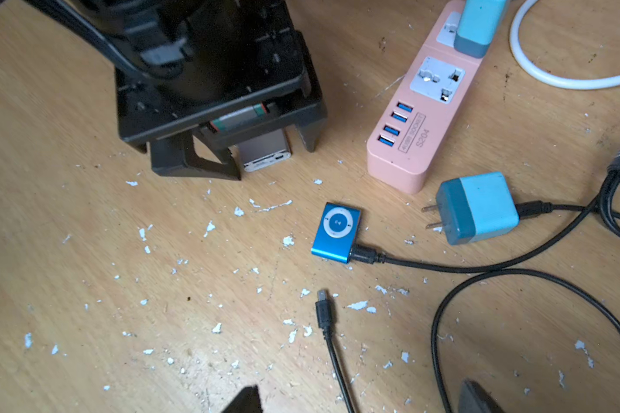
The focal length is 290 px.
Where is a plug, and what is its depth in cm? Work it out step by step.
Pixel: (482, 24)
Endpoints: (465, 4), (502, 18)
Apparent size = sqrt((502 - 465)**2 + (18 - 4)**2) = 40 px
Actual size ~ 2.6 cm
Distance from the camera = focal length * actual size / apparent size = 290 * 2.6 / 40 = 18.9 cm
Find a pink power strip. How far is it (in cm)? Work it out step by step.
Pixel: (409, 133)
Endpoints: (401, 81), (458, 108)
Apparent size = sqrt((458 - 401)**2 + (108 - 81)**2) = 63 px
Actual size ~ 4.8 cm
Distance from the camera = focal length * actual size / apparent size = 290 * 4.8 / 63 = 22.1 cm
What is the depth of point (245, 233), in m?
0.239
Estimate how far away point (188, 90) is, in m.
0.137
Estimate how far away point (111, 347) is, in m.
0.222
